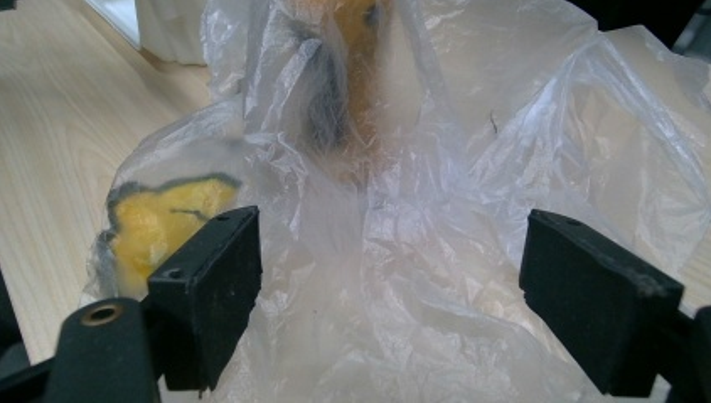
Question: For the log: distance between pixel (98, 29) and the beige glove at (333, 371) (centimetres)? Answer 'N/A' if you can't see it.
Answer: N/A

